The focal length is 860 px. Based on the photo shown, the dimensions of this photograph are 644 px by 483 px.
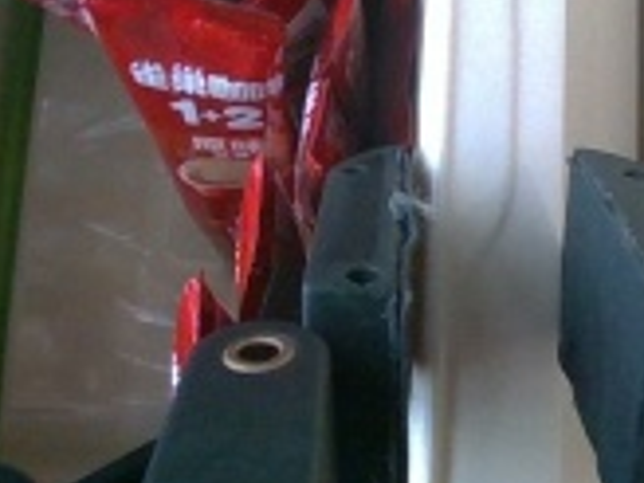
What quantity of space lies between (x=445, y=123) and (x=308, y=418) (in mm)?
39

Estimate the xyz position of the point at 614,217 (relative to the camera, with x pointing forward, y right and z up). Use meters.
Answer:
(0.082, 0.029, 0.002)

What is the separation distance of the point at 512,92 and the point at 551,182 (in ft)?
0.037

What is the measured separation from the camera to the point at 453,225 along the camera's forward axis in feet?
0.298

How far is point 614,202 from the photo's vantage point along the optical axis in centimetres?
8.4

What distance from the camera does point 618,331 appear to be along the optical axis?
7.9 centimetres

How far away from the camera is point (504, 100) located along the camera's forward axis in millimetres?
93

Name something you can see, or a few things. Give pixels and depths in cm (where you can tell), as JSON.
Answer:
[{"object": "red sachets", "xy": [210, 80]}, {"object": "white tray", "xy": [500, 21], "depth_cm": 9.3}]

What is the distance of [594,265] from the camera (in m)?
0.086

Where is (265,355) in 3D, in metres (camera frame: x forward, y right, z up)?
(0.075, -0.005, -0.010)

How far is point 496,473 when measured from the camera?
93 mm

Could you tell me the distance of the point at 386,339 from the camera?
76 mm

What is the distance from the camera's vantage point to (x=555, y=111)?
0.095 m
